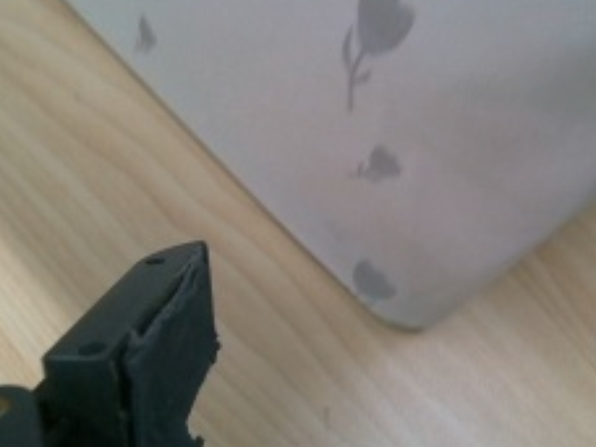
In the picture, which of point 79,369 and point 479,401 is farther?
point 479,401

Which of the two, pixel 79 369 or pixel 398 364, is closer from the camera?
pixel 79 369

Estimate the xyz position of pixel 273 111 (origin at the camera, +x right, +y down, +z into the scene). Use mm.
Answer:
(-8, -38, 196)

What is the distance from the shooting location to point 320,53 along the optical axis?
0.544 ft

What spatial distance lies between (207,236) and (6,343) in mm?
78

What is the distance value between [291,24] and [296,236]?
90 mm

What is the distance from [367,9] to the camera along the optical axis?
14.5 cm

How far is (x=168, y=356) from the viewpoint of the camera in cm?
7.9

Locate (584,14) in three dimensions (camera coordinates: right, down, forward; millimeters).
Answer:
(57, -42, 108)

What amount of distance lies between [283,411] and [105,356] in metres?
0.150

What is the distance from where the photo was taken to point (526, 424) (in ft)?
0.730

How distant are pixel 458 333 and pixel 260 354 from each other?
8.6cm

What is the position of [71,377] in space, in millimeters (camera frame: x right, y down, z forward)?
(-25, 17, 67)

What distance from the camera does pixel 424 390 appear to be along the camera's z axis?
0.221 metres

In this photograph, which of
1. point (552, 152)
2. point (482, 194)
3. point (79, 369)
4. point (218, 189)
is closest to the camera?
point (79, 369)

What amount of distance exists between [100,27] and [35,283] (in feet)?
0.381

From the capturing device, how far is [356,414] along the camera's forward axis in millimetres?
211

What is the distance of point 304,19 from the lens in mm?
163

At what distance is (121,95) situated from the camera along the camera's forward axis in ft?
0.847

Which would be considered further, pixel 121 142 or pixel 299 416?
pixel 121 142

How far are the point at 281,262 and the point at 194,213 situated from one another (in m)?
0.040

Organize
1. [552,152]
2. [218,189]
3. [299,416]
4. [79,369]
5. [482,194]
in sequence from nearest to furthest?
[79,369], [552,152], [482,194], [299,416], [218,189]

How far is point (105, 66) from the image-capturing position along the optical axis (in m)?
0.264
